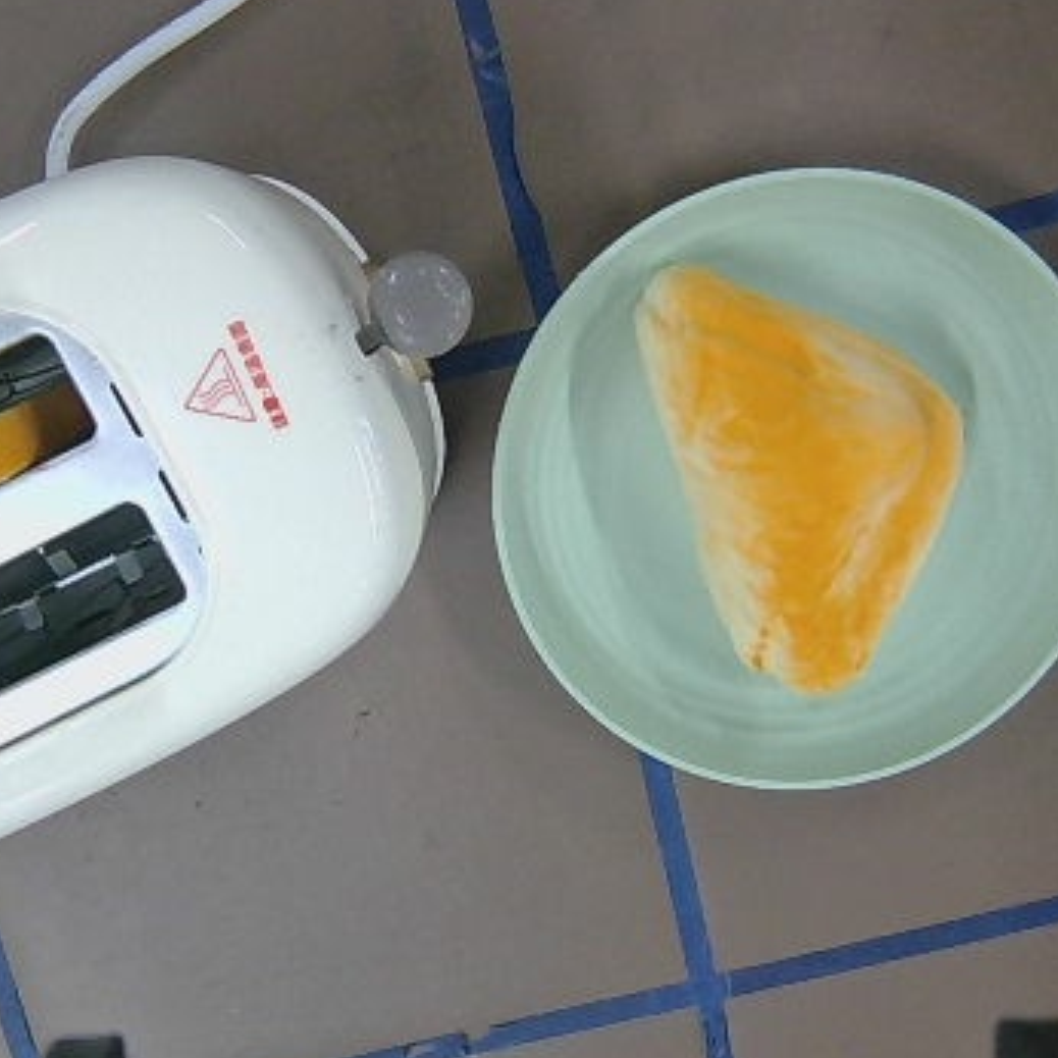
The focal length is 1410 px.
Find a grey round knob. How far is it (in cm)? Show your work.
Position in the image: (417, 298)
Edges: (420, 252), (420, 356)
Apparent span = 356 - 252 = 104 px
Physical span ≈ 2.4 cm
Distance from the camera = focal length · physical span / apparent span = 1410 · 2.4 / 104 = 32.5 cm
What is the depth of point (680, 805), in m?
0.493
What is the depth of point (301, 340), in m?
0.310
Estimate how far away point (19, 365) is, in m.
0.323
